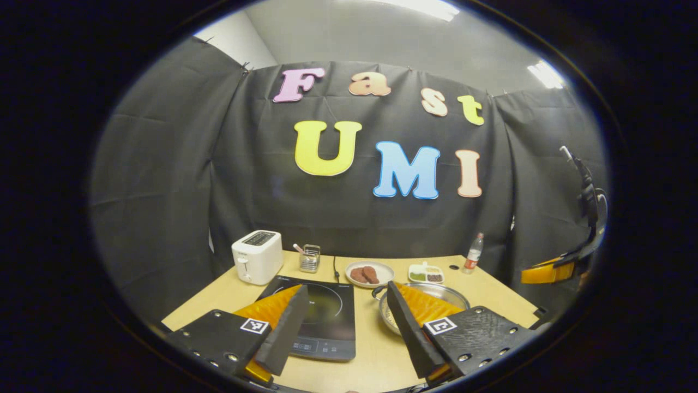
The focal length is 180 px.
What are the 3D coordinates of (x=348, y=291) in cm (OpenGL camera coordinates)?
(0.0, -34.7, -52.2)

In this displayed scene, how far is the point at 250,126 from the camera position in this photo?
0.86 meters

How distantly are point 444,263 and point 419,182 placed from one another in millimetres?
538

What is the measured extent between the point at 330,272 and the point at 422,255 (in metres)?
0.56

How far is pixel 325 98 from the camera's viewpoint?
86.0 cm

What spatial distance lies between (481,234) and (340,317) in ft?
2.49

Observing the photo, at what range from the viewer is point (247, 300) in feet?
1.37

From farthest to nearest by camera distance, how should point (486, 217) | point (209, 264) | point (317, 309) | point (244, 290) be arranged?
point (486, 217)
point (209, 264)
point (244, 290)
point (317, 309)

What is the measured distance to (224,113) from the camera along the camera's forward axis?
0.82 meters

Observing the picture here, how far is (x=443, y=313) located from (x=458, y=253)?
110.5 cm

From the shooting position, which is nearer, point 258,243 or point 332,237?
point 258,243

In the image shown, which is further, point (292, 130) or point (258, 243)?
point (292, 130)

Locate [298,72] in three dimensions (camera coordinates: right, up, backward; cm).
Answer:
(-34.0, 99.7, -85.0)

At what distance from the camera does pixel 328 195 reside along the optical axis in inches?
35.22

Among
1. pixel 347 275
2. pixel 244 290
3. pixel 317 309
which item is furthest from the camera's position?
pixel 347 275

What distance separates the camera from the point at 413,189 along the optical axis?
0.90 m

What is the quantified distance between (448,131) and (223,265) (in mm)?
1765

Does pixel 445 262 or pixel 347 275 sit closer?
pixel 347 275

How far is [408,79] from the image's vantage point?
847 mm

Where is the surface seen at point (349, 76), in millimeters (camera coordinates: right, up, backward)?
(10, 905, -852)

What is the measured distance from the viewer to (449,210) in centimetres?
91.1

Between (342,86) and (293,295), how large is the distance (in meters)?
1.15

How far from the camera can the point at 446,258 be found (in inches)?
34.20
